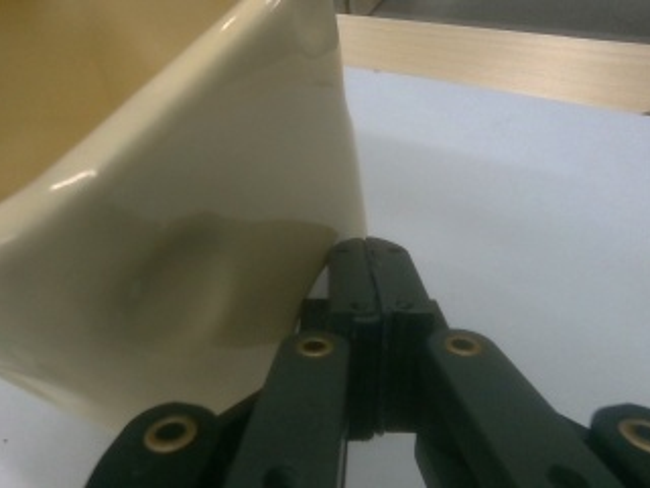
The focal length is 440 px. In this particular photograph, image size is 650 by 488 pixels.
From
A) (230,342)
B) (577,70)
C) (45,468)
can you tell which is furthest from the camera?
(577,70)

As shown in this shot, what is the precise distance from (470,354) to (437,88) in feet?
0.636

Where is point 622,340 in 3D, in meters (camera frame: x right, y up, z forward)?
(0.093, -0.030, 0.137)

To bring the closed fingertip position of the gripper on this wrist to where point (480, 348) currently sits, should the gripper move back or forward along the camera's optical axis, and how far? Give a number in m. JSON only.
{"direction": "back", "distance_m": 0.043}

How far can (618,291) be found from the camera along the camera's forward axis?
0.147 meters

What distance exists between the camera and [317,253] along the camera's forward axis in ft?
0.361

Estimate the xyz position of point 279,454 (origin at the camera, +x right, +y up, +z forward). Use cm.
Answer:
(-0.5, -2.4, 5.1)

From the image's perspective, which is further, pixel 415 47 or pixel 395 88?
pixel 415 47

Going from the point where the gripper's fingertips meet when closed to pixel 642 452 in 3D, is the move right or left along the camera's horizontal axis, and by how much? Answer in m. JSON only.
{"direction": "right", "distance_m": 0.030}

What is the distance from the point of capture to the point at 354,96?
23.9cm

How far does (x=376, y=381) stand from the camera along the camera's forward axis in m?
0.078

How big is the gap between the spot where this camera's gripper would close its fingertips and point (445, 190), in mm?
90

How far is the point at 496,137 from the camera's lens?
202mm

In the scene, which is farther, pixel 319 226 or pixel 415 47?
pixel 415 47

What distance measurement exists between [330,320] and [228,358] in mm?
28

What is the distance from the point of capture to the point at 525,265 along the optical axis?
6.24 inches

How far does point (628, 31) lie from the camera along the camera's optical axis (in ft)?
4.654

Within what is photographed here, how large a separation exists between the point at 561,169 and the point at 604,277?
0.177ft

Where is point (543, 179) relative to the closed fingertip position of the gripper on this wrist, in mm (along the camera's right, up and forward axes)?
(81, 33, 69)

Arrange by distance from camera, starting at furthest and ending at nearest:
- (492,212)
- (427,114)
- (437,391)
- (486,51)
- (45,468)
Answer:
(486,51), (427,114), (492,212), (45,468), (437,391)

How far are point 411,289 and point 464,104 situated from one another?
165 mm

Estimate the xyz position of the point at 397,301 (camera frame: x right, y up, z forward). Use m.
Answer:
(0.013, -0.011, 0.081)

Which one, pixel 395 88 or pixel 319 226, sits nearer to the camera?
pixel 319 226

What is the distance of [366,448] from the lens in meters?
0.128

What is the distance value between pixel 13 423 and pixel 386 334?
5.78 inches

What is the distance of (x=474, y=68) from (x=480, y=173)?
0.118m

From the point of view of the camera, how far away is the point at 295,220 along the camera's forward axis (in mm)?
94
